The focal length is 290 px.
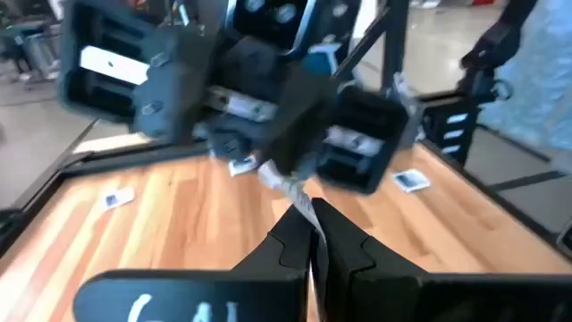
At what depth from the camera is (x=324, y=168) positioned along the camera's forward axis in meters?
0.18

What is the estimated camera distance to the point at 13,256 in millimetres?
437

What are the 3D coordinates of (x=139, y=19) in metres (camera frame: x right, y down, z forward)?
(-0.075, -0.073, 0.144)

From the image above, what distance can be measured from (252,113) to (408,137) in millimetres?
500

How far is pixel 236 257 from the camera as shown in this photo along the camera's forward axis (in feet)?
1.29

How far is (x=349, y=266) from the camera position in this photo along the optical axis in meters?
0.06

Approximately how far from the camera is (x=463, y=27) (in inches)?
153.37

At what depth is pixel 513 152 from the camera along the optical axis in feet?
6.99

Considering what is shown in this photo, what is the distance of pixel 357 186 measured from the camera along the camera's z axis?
0.18m

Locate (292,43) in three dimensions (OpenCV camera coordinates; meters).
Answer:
(0.003, -0.074, 0.176)

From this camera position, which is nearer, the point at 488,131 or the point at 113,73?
the point at 113,73

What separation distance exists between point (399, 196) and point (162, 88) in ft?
1.38

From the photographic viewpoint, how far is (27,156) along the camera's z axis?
2960mm

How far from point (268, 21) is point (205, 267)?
0.32 m

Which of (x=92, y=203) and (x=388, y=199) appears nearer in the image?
(x=388, y=199)

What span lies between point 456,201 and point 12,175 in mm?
3599
